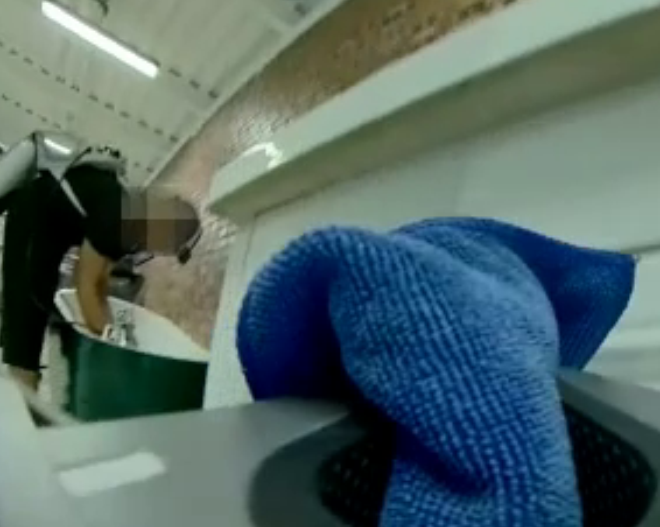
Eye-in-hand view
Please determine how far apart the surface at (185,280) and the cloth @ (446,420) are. roughly 2.536 m
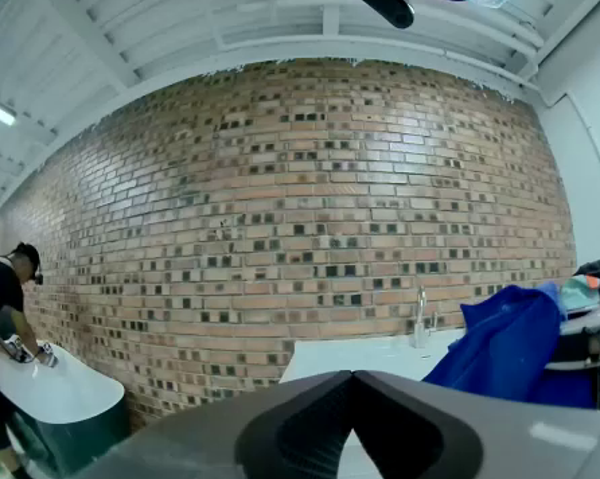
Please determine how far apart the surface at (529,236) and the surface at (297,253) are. roughly 1.235 m
